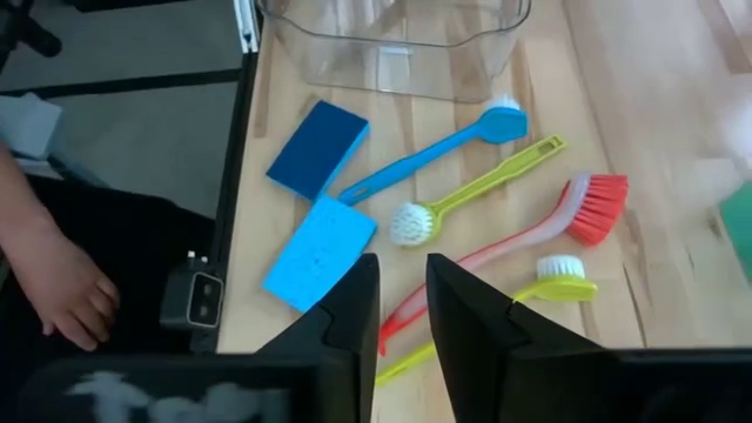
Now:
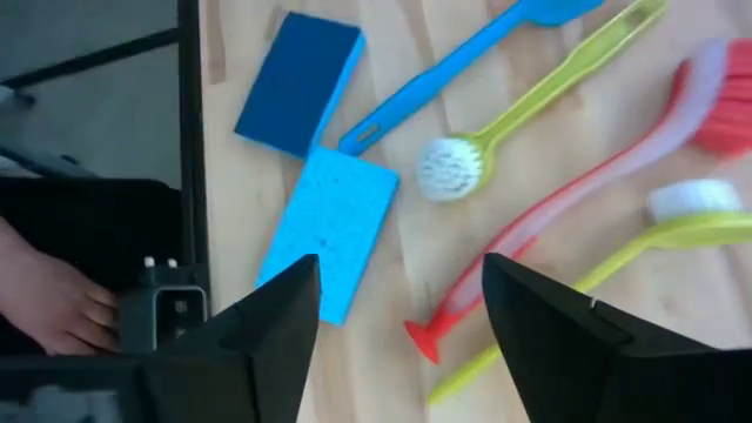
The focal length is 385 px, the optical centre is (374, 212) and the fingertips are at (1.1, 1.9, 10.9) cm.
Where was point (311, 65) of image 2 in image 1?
[329, 139]
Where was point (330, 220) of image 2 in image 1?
[324, 246]
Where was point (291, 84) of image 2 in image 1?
[313, 149]
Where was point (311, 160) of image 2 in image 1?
[318, 203]
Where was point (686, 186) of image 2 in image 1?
[559, 258]
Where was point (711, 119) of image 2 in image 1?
[576, 219]
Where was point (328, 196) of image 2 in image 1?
[325, 230]
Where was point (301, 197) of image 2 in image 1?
[306, 228]
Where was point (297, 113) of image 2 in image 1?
[314, 169]
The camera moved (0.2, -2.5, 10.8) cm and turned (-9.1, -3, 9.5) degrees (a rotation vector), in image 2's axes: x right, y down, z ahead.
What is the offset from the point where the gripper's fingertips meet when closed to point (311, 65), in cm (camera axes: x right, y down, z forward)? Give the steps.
Match in image 1: (329, 139)
Lens distortion: small, but there's too little parallax to triangulate reliably
Estimated depth ≈ 28.2 cm
Right of the camera = (x - centre x) * depth / focal length = (311 - 374) * 28.2 / 385 = -4.6 cm
Down from the camera = (y - centre y) * depth / focal length = (65 - 212) * 28.2 / 385 = -10.8 cm
From the fingertips = (right, down, depth) - fingertips = (-4.6, -10.8, 28.2) - (1.1, 1.9, 10.9) = (-5.7, -12.7, 17.3) cm
Between the fingers? no
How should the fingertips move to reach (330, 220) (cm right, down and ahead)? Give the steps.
Match in image 1: (324, 246)
Lens distortion: small
Corrected for the turn = (324, 246) rotated by (9.1, 3, -9.5) degrees = (346, 191)
Disparity in y = 191 - 220 = -29 px
Pixels from centre = 191 - 212 = -21 px
Depth = (focal length * move down - pixels from centre * move ahead) / disparity = (385 * (-2.5) - (-21) * 10.8) / (-29) = (-962.5 - (-226.8)) / (-29) = -735.7 / (-29) = 25.4 cm
Right of the camera = (x - centre x) * depth / focal length = (330 - 374) * 25.4 / 385 = -2.9 cm
Down from the camera = (y - centre y) * depth / focal length = (220 - 212) * 25.4 / 385 = 0.5 cm
From the fingertips = (right, down, depth) - fingertips = (-2.9, 0.5, 25.4) - (1.1, 1.9, 10.9) = (-4.0, -1.4, 14.5) cm
Between the fingers? no
